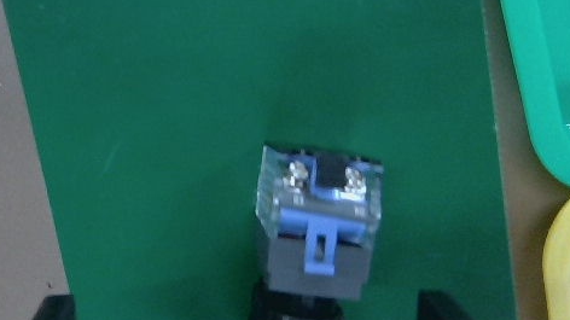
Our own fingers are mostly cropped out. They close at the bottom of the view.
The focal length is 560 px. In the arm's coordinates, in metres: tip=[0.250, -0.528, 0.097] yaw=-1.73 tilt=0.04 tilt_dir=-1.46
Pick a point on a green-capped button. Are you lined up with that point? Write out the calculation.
Green-capped button: at (317, 225)
Going straight down, the gripper lands at: (235, 276)
Gap right in the picture ≈ 0.022 m
Gap up in the picture ≈ 0.024 m
Picture right, in the arm's axes = (cos(yaw), sin(yaw)) = (cos(-1.73), sin(-1.73)) = (-0.159, -0.987)
Picture up, in the arm's axes = (-sin(yaw), cos(yaw)) = (0.987, -0.159)
Move = gap right × picture right + gap up × picture up = 0.022 × (-0.159, -0.987) + 0.024 × (0.987, -0.159) = (0.020, -0.026) m
Goal = tip + move = (0.250, -0.528) + (0.020, -0.026) = (0.270, -0.554) m
Length of the move = √(0.020² + (-0.026)²) = 0.033 m
Lined up (within 0.02 m)? 0.033 ≥ 0.02, so no
